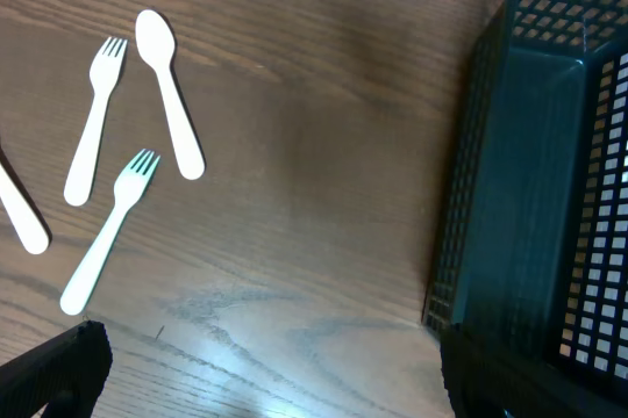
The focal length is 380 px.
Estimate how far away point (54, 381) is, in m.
0.075
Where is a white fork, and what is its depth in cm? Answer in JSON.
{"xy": [134, 178], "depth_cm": 33.0}
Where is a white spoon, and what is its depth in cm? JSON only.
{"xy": [155, 38], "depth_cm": 34.5}
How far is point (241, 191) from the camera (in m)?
0.335
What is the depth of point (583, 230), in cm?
29.8
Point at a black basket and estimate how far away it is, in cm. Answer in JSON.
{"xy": [535, 280], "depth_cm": 31.4}
